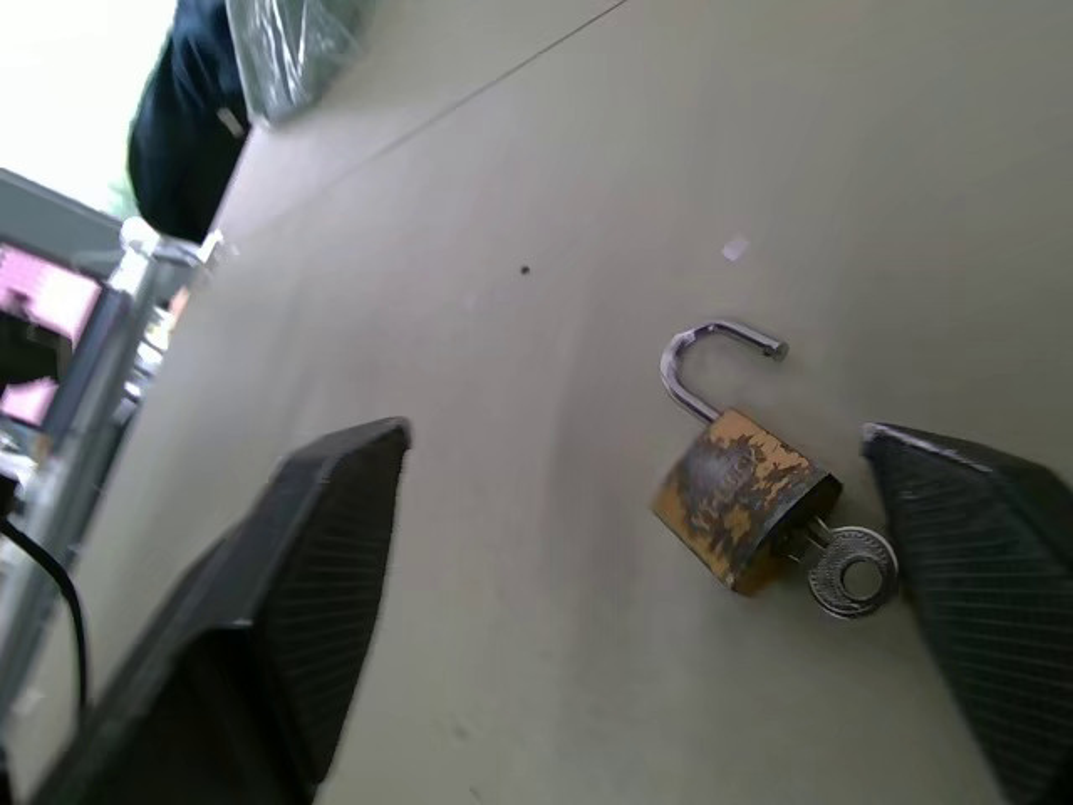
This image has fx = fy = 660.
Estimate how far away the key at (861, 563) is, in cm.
9.1
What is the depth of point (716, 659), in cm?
10.6
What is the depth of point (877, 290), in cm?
11.2
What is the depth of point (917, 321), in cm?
10.5
